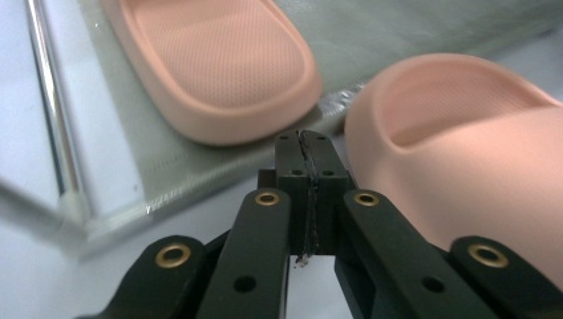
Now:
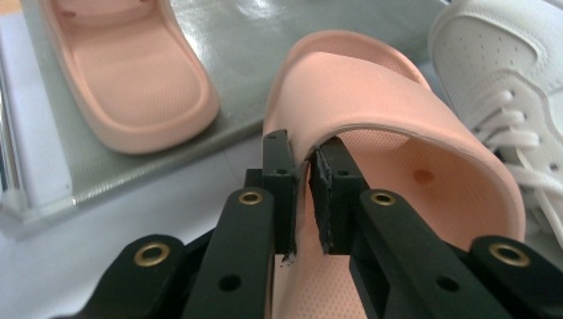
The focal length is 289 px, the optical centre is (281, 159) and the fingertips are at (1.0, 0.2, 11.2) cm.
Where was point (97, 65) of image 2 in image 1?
[166, 29]
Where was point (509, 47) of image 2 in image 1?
out of view
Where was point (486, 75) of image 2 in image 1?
out of view
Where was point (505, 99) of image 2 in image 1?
out of view
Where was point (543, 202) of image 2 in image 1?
out of view
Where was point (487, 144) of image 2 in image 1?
out of view
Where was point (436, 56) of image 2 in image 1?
out of view
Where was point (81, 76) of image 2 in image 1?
[148, 43]
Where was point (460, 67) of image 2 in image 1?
out of view
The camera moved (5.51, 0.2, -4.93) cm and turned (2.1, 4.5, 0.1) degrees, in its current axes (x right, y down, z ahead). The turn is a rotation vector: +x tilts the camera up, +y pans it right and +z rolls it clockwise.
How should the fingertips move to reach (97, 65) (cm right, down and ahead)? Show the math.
Same point in image 1: (166, 29)
Lens distortion: small
Without the rotation = (166, 29) rotated by (-2.1, -4.5, -0.1) degrees = (141, 37)
Shift in x = 141 − 97 = 44 px
Pixels from centre = 141 − 281 = -140 px
Depth = (focal length × move right − pixels from centre × move ahead) / shift = (289 × 5.51 − (-140) × (-4.93)) / 44 = (1592.39 − 690.2) / 44 = 902.19 / 44 = 20.5 cm
Right of the camera ≈ -13.2 cm
Down from the camera ≈ -6.7 cm
Offset = (right, down, depth) − fingertips = (-13.2, -6.7, 20.5) − (1.0, 0.2, 11.2) = (-14.2, -6.9, 9.3) cm
Between the fingers? no
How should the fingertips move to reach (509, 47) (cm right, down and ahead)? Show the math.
Same point in image 1: out of view, so can't triangulate
Depth by eye ≈ 16.8 cm
Right of the camera ≈ 13.4 cm
Down from the camera ≈ -6.6 cm
Offset = (right, down, depth) − fingertips = (13.4, -6.6, 16.8) − (1.0, 0.2, 11.2) = (12.4, -6.8, 5.6) cm
Between the fingers? no
